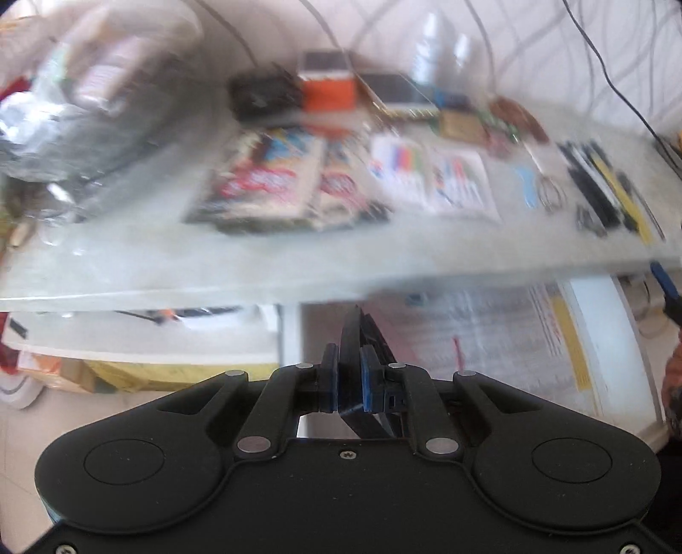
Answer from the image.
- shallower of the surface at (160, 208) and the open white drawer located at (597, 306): surface at (160, 208)
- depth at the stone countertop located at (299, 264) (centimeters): 24.5
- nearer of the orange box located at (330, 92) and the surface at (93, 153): surface at (93, 153)
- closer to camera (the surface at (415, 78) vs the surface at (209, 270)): surface at (209, 270)
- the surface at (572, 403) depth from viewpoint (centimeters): 31.3
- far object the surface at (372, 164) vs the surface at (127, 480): surface at (372, 164)
